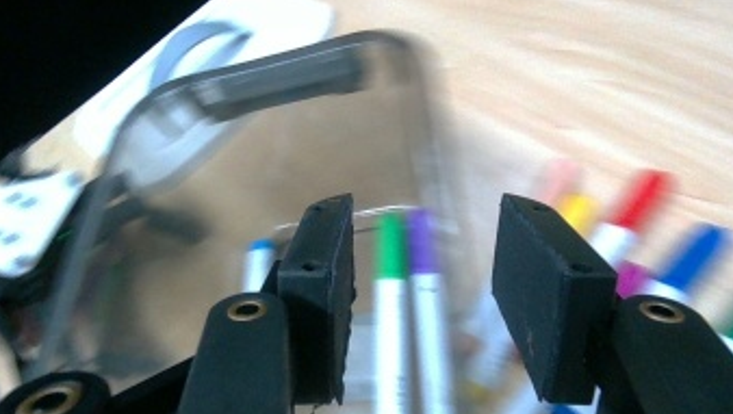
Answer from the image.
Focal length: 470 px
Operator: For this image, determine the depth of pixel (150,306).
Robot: approx. 13 in
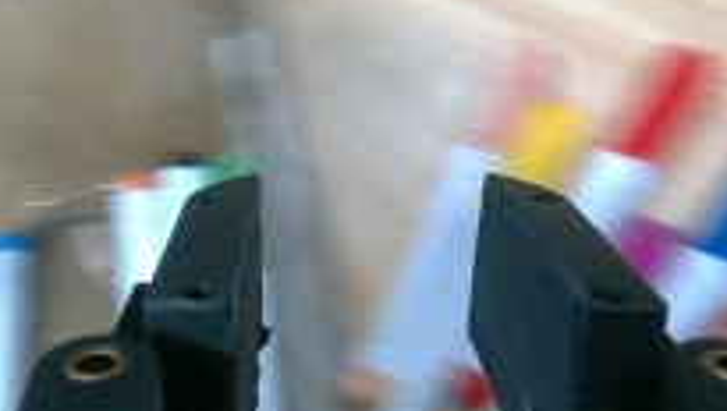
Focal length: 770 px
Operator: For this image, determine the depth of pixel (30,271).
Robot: approx. 11 in
